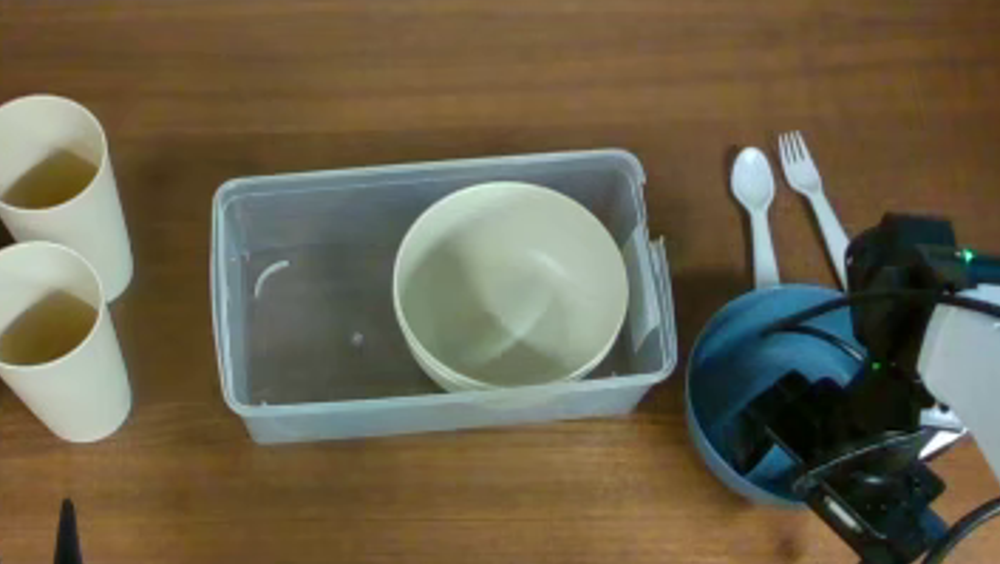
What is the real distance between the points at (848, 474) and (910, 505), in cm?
4.8
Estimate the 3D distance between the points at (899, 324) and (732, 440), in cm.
19.6
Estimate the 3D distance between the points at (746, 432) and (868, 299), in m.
0.17
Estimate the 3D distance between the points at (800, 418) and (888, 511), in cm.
7.7
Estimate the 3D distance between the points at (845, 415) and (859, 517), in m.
0.07
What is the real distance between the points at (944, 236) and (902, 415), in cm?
11.2
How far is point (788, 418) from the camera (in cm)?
82.1
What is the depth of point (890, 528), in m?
0.78
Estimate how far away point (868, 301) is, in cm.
69.8
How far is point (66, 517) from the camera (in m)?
0.75
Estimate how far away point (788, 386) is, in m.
0.86
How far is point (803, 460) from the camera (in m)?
0.80
